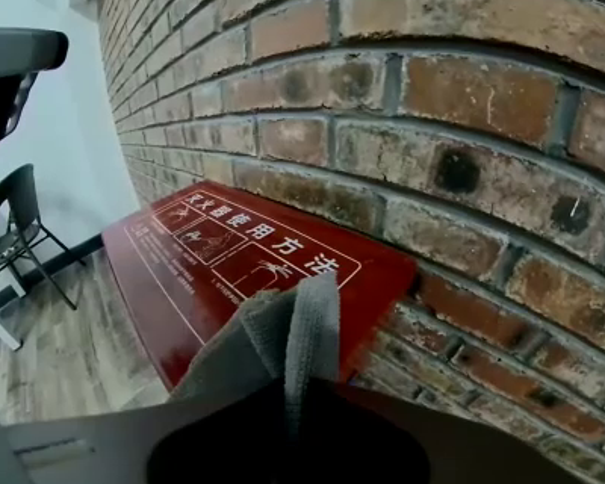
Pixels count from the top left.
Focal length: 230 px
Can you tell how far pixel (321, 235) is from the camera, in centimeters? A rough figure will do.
21 cm
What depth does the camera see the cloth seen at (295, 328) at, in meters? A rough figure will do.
0.09 m
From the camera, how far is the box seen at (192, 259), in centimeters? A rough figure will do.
19 cm
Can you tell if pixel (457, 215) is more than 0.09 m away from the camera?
Yes
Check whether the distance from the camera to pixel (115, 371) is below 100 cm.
Yes
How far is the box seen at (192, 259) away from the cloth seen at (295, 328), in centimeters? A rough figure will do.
14 cm
